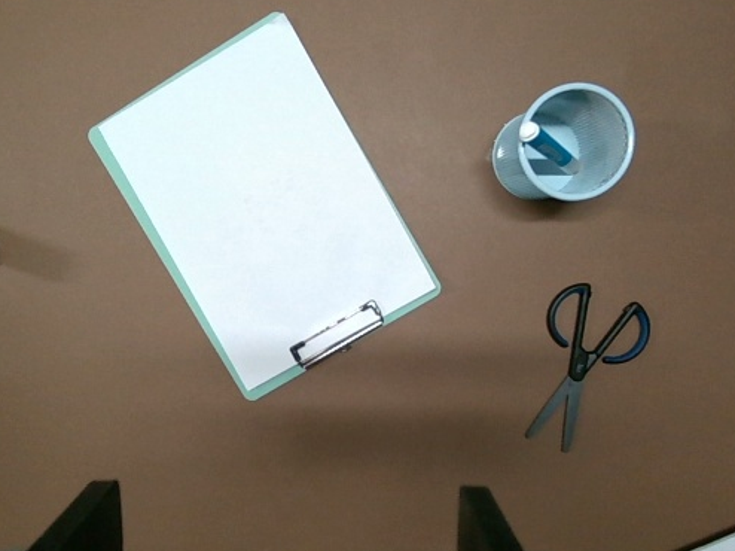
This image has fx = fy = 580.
**Question:** What's the z-distance of pixel (447, 544) from the camera?
**Answer:** 57.4 centimetres

**Question:** Estimate how far from the lens pixel (466, 460) is.
**Answer:** 56.9 centimetres

**Question:** Please report the distance between the lens and pixel (522, 197).
**Answer:** 54.6 centimetres

**Question:** is pixel (386, 496) closer than 94 centimetres to the camera
True or false?
**Answer:** True

**Question:** Along the viewing direction, how far away is pixel (478, 289)?
**Answer:** 55.9 centimetres

**Question:** What distance separates pixel (481, 99) from the camera?
**Answer:** 54.8 centimetres

**Question:** So how far is pixel (481, 99) from pixel (640, 471)?
**Answer:** 39.1 centimetres

**Question:** I'd like the distance from the camera to pixel (640, 471).
**Answer:** 57.0 centimetres

